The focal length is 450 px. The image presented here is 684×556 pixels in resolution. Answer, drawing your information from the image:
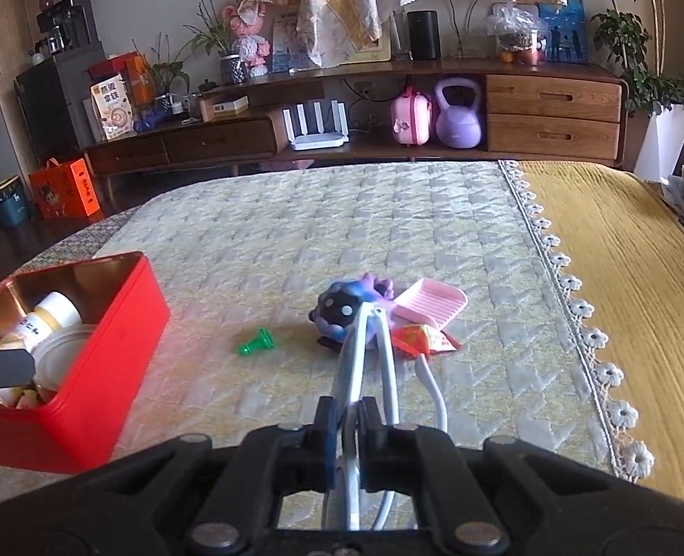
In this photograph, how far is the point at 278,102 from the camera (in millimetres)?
1810

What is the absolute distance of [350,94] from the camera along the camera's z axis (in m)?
1.865

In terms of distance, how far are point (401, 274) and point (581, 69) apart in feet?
4.958

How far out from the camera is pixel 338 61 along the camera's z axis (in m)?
1.715

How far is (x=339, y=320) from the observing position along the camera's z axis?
280 millimetres

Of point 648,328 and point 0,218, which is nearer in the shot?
point 648,328

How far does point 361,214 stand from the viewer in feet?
1.586

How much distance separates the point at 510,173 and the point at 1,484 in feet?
2.035

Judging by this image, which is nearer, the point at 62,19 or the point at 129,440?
the point at 129,440

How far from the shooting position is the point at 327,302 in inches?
11.38

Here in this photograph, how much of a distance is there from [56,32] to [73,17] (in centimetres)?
13.1

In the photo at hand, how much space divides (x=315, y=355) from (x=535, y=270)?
0.198 metres

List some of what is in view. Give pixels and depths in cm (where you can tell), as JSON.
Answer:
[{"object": "quilted mat", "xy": [298, 228], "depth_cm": 47.8}, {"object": "purple-blue toy", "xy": [343, 309]}, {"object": "red packet", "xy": [421, 339], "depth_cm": 27.9}, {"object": "pink tray", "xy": [430, 300], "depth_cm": 33.5}]

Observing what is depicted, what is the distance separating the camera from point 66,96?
1.880 meters

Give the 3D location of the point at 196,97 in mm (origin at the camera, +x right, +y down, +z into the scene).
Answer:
(-635, -793, 1767)

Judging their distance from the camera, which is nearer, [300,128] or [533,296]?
[533,296]

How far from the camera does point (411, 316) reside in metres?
0.318

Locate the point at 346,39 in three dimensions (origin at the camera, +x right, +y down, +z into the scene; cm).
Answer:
(1.5, -98.3, 165.2)
